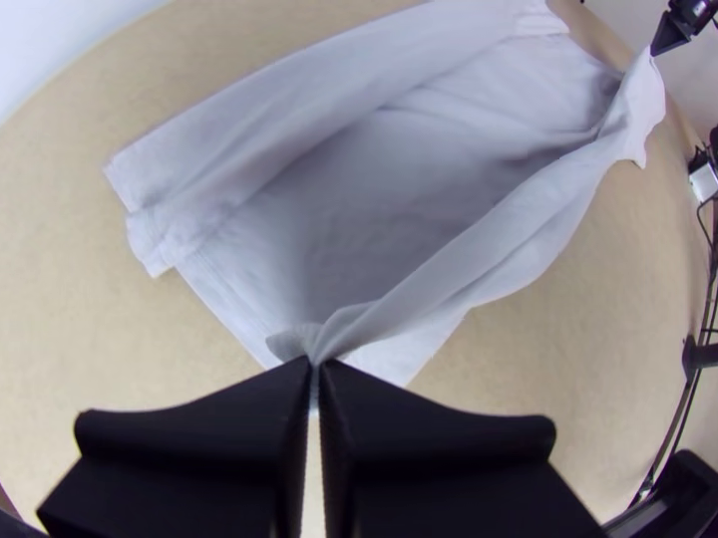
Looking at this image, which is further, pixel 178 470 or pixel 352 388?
pixel 352 388

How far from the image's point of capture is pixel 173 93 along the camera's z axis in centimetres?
23.6

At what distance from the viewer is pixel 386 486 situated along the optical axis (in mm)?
39

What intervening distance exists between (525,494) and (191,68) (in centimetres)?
34.6

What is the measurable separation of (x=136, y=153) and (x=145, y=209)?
0.183 ft

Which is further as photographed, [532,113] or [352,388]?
[532,113]

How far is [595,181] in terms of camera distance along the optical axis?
11.27 inches

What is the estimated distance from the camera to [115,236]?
197 mm

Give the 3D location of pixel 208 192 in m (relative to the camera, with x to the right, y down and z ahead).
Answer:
(-0.099, -0.052, 0.211)

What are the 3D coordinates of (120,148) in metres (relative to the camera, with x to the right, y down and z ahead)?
(-0.187, -0.099, 0.215)

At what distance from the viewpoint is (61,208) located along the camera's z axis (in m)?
0.193

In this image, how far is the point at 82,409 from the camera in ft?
0.530

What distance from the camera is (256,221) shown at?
0.218 meters

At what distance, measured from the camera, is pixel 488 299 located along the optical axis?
229mm

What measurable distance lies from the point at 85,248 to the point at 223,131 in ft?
0.453

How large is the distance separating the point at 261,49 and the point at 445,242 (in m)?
0.239

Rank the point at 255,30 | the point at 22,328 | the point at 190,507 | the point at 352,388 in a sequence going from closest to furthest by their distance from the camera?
the point at 190,507 → the point at 352,388 → the point at 22,328 → the point at 255,30

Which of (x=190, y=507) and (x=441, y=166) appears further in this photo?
(x=441, y=166)

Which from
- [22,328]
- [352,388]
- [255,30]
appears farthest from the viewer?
[255,30]

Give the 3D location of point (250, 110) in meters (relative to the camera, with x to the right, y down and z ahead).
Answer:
(-0.082, -0.126, 0.241)

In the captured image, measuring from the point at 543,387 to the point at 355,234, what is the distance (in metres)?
0.181

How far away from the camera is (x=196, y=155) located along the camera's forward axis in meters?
0.224

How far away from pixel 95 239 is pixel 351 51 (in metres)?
0.269
